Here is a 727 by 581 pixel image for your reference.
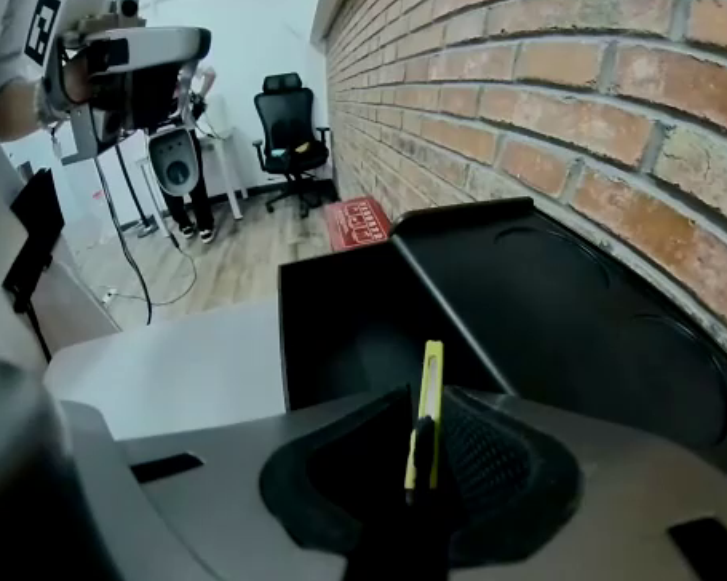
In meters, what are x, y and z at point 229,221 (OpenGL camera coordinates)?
(-1.350, 0.650, -2.286)

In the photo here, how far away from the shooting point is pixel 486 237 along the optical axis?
0.486 feet

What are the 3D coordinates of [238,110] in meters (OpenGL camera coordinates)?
(-1.331, 1.706, -1.990)

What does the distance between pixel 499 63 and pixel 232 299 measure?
1.65m

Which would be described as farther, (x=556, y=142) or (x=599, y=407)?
(x=556, y=142)

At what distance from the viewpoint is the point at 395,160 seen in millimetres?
634

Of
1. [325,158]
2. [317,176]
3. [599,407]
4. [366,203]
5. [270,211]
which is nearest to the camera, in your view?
[599,407]

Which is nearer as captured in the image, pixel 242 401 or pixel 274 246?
pixel 242 401

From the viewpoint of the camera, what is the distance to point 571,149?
0.514 ft

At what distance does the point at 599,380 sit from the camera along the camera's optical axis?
0.227ft

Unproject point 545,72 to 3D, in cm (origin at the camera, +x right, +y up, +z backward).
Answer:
(18.0, 23.3, -14.6)

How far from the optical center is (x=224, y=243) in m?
1.98

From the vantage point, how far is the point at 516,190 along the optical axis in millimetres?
248

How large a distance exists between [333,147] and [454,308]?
2.26m

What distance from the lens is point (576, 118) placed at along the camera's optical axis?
0.454 ft

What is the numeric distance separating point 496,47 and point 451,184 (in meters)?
0.24

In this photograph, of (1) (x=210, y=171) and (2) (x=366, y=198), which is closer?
(2) (x=366, y=198)

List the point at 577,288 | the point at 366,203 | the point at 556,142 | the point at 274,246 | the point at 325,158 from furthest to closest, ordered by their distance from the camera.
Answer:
the point at 325,158 → the point at 274,246 → the point at 366,203 → the point at 556,142 → the point at 577,288

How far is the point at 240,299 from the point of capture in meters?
1.48

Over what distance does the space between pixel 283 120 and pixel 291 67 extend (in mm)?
529

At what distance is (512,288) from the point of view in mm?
113

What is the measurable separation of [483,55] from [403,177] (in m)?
0.40

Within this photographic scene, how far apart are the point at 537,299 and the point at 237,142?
9.683 ft
